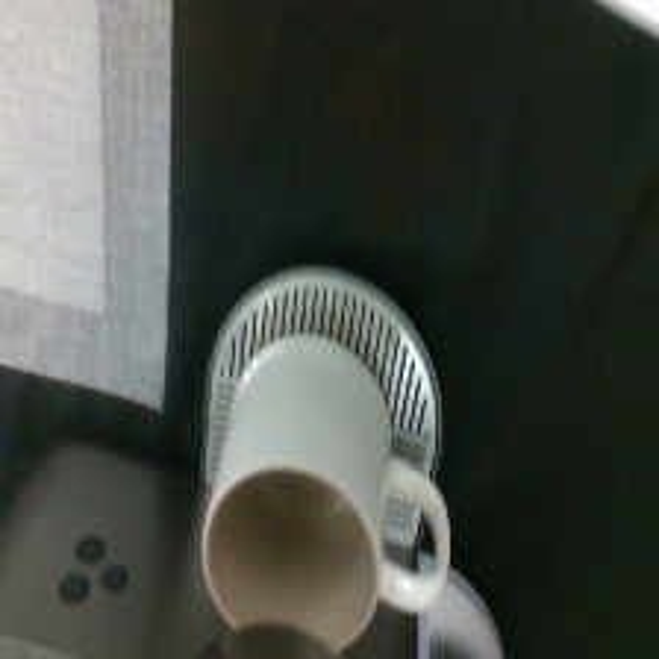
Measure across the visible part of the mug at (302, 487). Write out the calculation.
True size ≈ 13.5 cm
Edges: (218, 470), (446, 517)
Size in the image = √((446 − 218)² + (517 − 470)²) = 233 px
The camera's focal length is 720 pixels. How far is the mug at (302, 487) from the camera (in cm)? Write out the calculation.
Distance = focal length × true size ÷ size in the image = 720 × 13.5 ÷ 233 = 41.7 cm
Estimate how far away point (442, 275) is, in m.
0.435
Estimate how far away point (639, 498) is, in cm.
47.3
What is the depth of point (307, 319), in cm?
42.7
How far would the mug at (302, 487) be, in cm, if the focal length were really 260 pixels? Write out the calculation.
Distance = focal length × true size ÷ size in the image = 260 × 13.5 ÷ 233 = 15.1 cm
